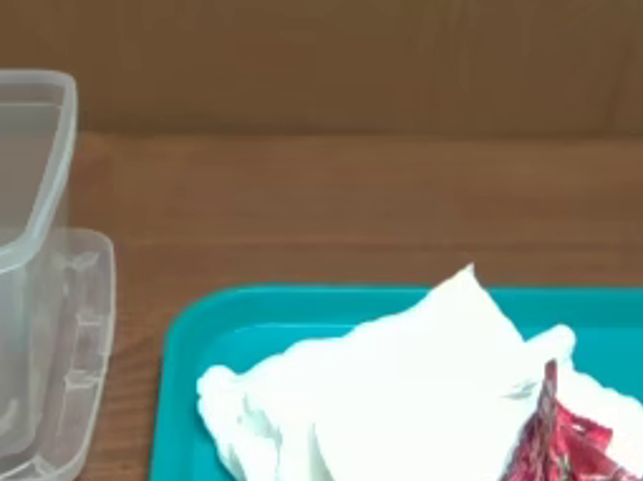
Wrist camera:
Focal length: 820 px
How far away from the viewer does the surface at 399,222 sit, in inches?
20
How far away from the viewer does the surface at 268,13 sit, in inches?
23
How far away from the viewer does the surface at 293,225 sit, in inches?
20
How far away from the viewer does the surface at 150,205 sit, in inches?
20
How far away from the viewer does the surface at 414,454 sit, in inches?
12
How far away from the viewer does the surface at 266,157 sit, in inches?
23
Next, the distance between the surface at 399,222 and the surface at 266,157. (in inches)
5
Q: distance between the surface at 414,454 and the surface at 150,205, in inches?
10
